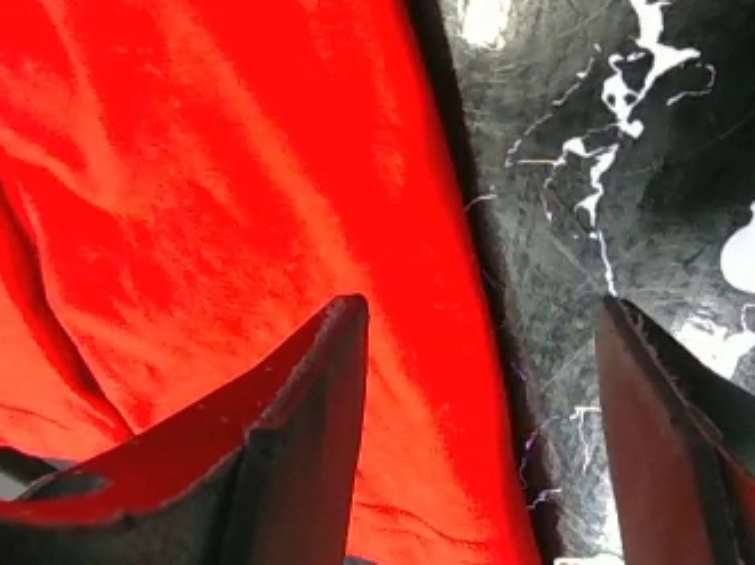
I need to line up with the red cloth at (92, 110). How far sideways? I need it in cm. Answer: From here, 8.1 centimetres left.
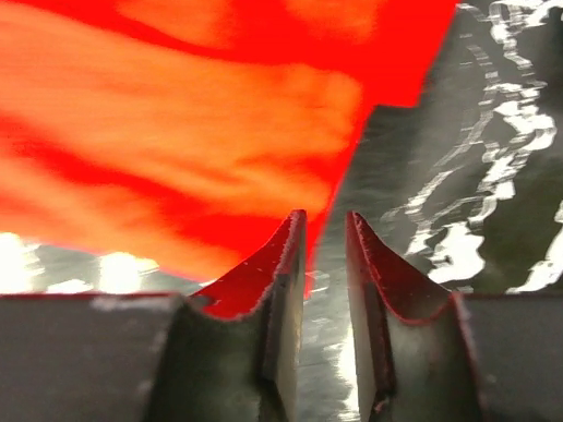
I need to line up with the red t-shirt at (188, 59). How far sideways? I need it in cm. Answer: From here, 5.4 centimetres left.
